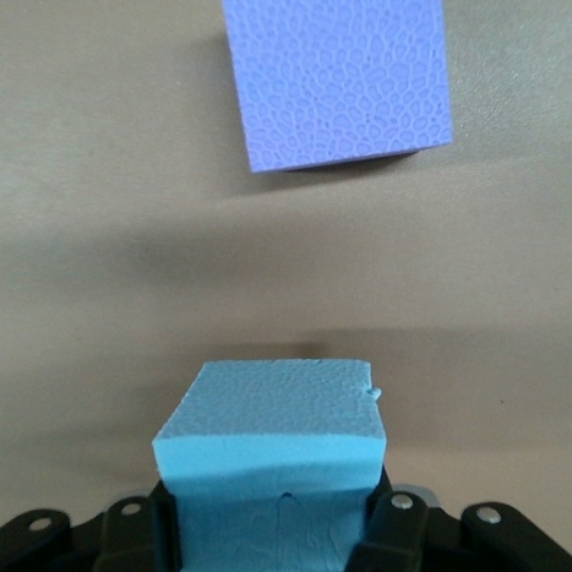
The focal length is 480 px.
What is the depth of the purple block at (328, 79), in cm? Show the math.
Physical span ~ 5.6 cm
Edge pixels: (235, 87), (447, 69)
Span in the image = sqrt((447 - 235)**2 + (87 - 69)**2) = 213 px
Depth = focal length * physical span / span in the image = 480 * 5.6 / 213 = 12.6 cm
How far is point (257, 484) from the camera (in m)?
0.117
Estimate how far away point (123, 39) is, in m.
0.178
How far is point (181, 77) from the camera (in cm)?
18.0
